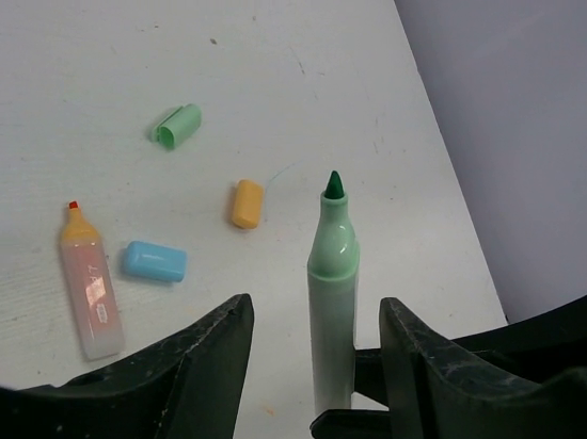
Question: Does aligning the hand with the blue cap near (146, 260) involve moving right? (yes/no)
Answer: No

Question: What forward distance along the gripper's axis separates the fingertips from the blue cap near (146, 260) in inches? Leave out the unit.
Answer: 3.9

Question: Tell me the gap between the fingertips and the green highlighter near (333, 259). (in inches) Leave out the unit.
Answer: 1.5

